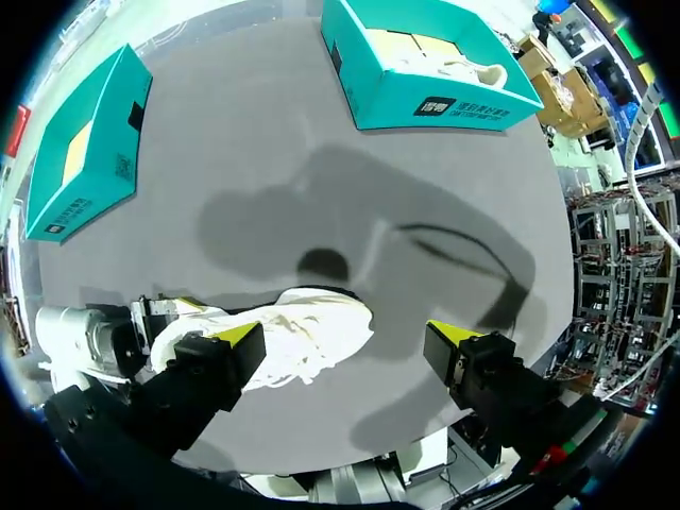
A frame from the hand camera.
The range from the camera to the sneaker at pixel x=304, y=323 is 9.1 inches.
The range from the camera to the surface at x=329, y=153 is 12.4 inches.
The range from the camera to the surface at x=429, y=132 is 13.5 inches.
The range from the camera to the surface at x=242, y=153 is 11.5 inches.
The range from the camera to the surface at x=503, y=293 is 14.2 inches.
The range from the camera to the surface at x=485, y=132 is 14.5 inches.
